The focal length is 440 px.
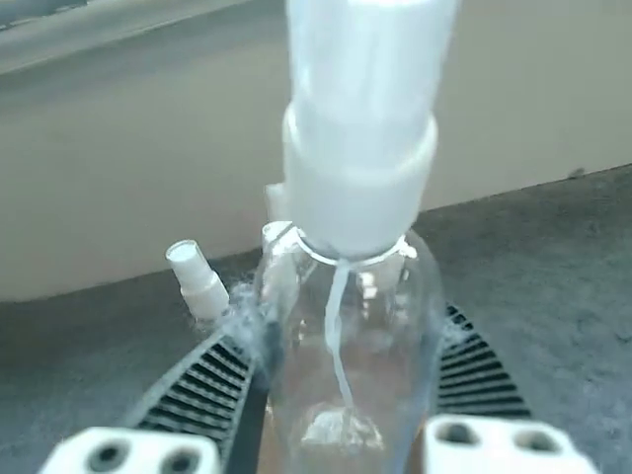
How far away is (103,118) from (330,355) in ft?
1.385

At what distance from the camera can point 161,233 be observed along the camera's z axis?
50.1 centimetres

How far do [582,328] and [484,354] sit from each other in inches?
9.80

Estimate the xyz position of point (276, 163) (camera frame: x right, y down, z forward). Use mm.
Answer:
(-40, -73, 453)

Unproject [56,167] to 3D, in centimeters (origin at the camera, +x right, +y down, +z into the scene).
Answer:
(-26.8, -7.0, 46.4)

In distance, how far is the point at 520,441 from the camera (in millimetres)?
74

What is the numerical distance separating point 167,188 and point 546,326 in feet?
1.223

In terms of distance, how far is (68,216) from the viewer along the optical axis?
0.494m

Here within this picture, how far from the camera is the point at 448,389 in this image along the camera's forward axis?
9.0 centimetres

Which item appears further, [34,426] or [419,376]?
[34,426]

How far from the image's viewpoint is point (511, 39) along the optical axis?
0.387m

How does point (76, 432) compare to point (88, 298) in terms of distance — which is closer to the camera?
point (76, 432)

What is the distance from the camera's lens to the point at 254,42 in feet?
1.298

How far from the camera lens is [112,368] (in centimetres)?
40.5

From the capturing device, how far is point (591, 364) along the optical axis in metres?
0.275

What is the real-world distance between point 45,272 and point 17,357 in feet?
0.362

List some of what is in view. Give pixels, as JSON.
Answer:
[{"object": "clear bottle", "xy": [341, 346]}]

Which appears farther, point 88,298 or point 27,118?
point 88,298
